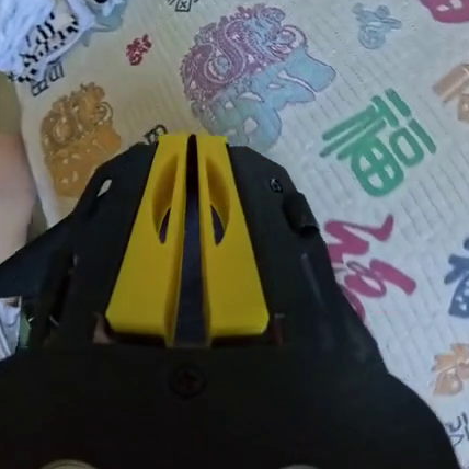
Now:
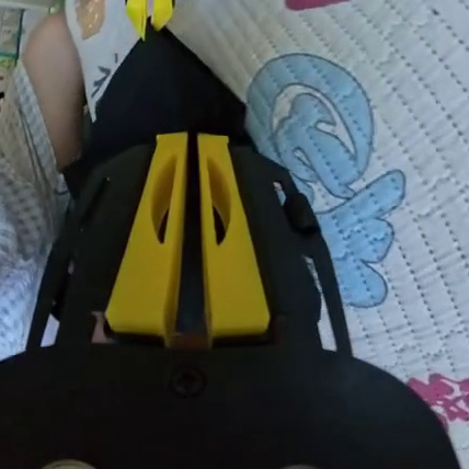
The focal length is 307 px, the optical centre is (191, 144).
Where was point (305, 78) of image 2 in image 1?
hidden
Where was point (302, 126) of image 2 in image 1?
hidden
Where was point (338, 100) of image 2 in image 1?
hidden
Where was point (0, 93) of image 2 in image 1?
out of view
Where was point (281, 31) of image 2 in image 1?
hidden
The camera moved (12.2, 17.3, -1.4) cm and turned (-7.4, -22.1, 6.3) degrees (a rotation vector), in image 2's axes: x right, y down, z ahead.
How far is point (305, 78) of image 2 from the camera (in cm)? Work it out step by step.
In image 1: hidden, so can't triangulate
Estimated depth ≈ 16.7 cm
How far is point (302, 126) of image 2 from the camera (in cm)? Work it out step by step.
In image 1: hidden, so can't triangulate
Estimated depth ≈ 16.9 cm
